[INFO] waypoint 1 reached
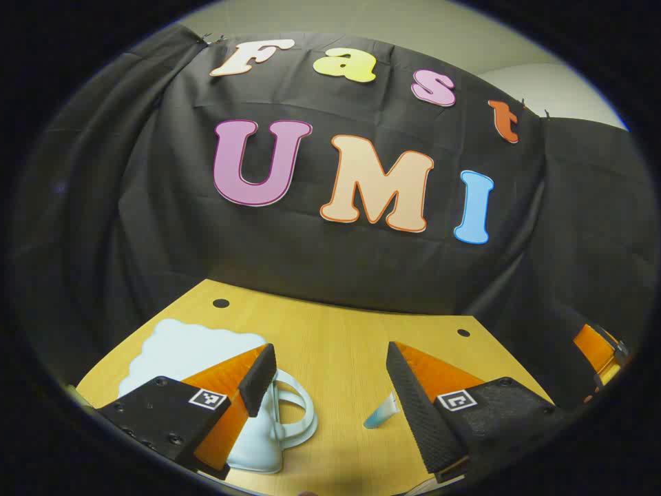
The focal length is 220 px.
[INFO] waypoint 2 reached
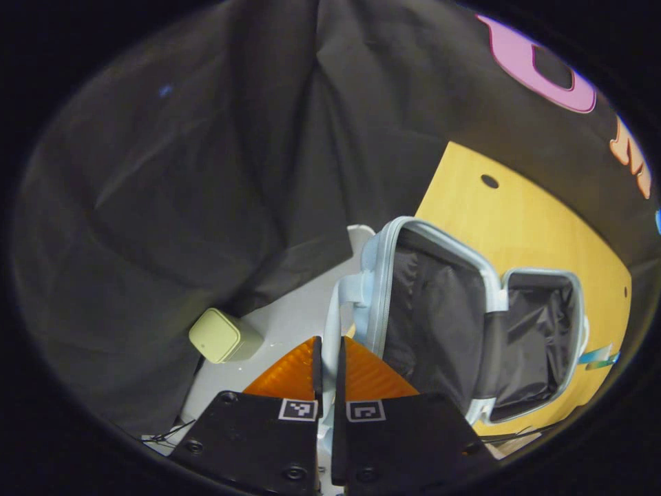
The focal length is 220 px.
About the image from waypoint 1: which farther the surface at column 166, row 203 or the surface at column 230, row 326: surface at column 166, row 203
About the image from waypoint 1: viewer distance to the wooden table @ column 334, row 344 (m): 0.52
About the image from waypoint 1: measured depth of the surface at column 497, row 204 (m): 0.63
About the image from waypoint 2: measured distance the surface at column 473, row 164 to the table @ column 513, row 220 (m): 0.20
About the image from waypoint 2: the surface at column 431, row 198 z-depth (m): 0.40
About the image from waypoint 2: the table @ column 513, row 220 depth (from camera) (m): 0.37
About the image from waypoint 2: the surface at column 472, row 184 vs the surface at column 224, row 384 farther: surface at column 224, row 384
